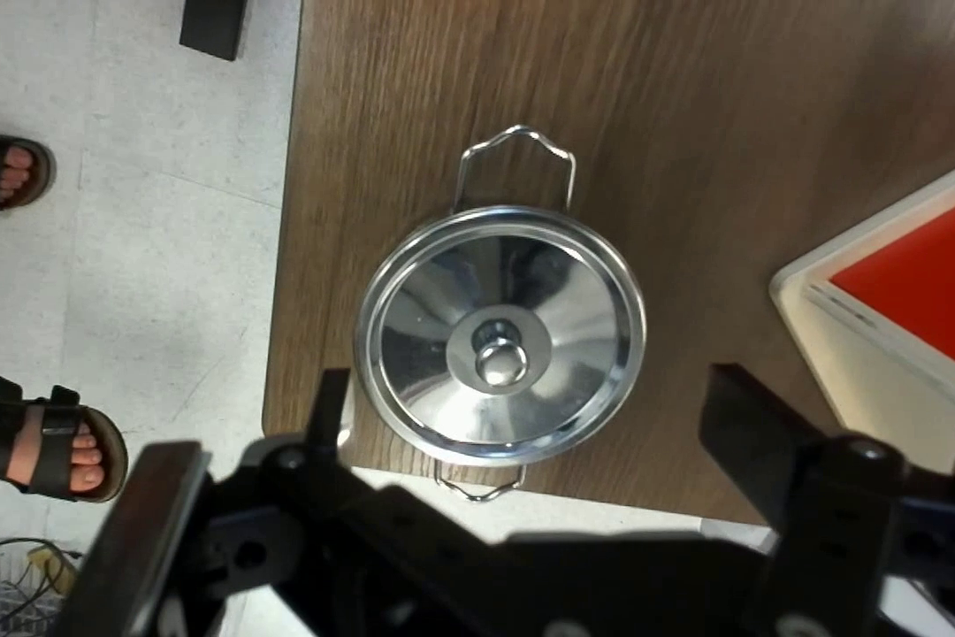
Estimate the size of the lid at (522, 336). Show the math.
Real span ≈ 9.4 cm
Endpoints: (355, 336), (644, 336)
Span in the image = 644 − 355 = 289 px
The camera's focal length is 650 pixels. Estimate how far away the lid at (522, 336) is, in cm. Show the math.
Depth = focal length × real span ÷ span in the image = 650 × 9.4 ÷ 289 = 21.1 cm
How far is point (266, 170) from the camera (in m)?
0.87
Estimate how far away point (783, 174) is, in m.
0.22
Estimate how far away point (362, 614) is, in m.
0.10
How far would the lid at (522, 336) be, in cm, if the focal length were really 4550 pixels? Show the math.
Depth = focal length × real span ÷ span in the image = 4550 × 9.4 ÷ 289 = 148.0 cm
